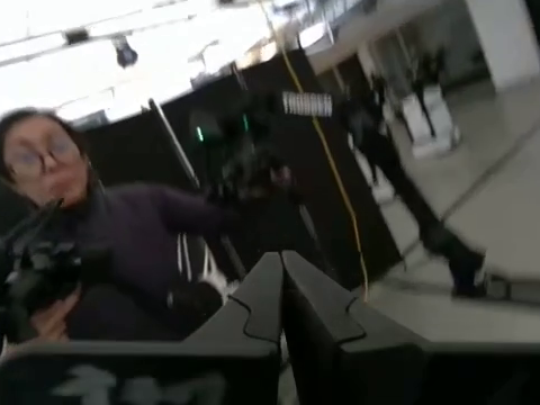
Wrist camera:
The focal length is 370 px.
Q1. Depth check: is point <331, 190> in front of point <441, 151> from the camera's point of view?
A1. Yes

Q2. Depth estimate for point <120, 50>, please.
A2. Roughly 3.66m

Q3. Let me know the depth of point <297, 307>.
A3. Roughly 0.08m

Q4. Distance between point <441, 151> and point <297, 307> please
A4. Roughly 5.42m

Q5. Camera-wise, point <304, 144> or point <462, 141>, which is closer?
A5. Point <304, 144>

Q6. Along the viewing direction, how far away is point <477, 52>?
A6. Roughly 4.77m

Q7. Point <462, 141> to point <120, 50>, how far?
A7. Roughly 4.30m

